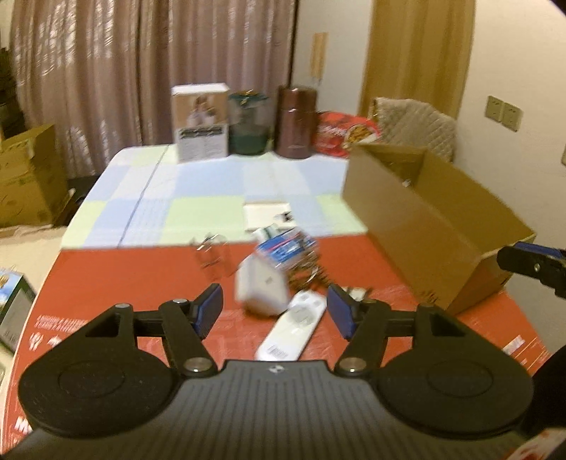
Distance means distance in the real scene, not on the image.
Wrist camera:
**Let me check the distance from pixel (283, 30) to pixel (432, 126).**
99.8 cm

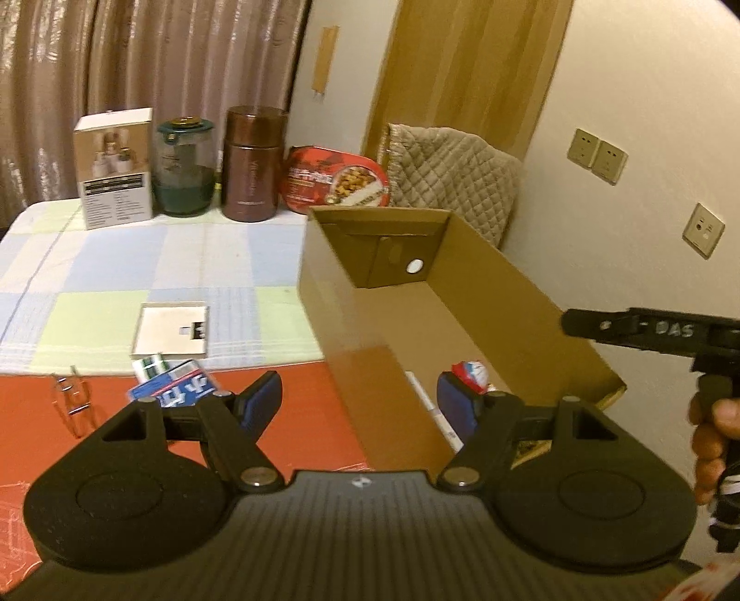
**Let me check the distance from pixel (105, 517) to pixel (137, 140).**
56.2 cm

